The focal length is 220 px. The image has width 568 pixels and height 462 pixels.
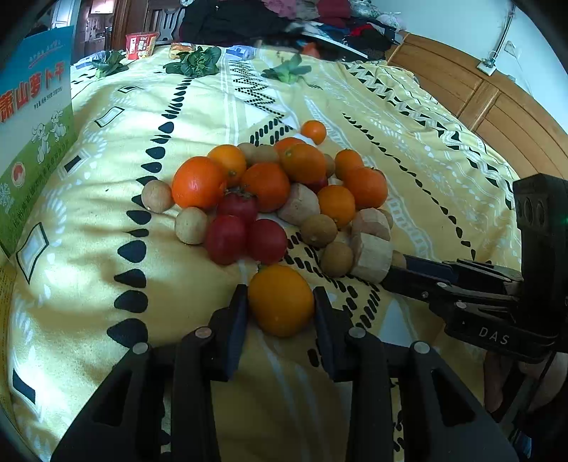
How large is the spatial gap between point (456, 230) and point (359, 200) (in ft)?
0.493

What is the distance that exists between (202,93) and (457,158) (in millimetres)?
543

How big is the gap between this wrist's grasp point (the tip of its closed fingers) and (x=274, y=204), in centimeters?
6.5

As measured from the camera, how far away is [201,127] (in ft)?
0.657

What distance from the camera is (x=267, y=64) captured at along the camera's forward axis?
23.47 inches

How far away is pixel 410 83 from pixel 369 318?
1.019m

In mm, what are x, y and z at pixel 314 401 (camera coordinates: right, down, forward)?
(15, 78, 82)

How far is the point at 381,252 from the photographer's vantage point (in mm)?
138

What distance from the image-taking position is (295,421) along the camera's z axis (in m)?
0.073

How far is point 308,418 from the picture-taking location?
75 millimetres

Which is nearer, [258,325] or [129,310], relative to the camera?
[129,310]

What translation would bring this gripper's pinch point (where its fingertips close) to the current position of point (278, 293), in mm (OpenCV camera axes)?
(-2, -8, -30)

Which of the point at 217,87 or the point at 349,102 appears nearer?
the point at 217,87

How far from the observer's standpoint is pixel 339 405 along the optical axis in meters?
0.082

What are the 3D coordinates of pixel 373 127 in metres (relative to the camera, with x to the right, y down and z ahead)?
(0.175, -0.212, 0.362)

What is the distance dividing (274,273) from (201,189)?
7.0 centimetres

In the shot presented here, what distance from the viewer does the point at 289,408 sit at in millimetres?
77

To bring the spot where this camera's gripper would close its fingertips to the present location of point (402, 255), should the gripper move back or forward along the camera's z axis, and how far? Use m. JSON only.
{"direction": "forward", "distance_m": 0.024}

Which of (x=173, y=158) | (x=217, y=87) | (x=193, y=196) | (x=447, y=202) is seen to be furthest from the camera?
(x=217, y=87)

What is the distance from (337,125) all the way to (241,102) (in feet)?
0.548

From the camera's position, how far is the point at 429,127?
1.457 feet

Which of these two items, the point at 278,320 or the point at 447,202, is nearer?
the point at 278,320

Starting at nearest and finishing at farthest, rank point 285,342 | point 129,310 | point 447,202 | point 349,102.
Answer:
point 129,310 → point 285,342 → point 447,202 → point 349,102

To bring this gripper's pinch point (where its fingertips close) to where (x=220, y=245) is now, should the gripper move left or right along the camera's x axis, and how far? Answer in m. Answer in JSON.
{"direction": "left", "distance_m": 0.036}

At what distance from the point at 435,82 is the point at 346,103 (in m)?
0.774

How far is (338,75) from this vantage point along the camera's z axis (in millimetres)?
690

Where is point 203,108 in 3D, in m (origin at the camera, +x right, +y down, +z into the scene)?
(-0.102, -0.163, 0.229)
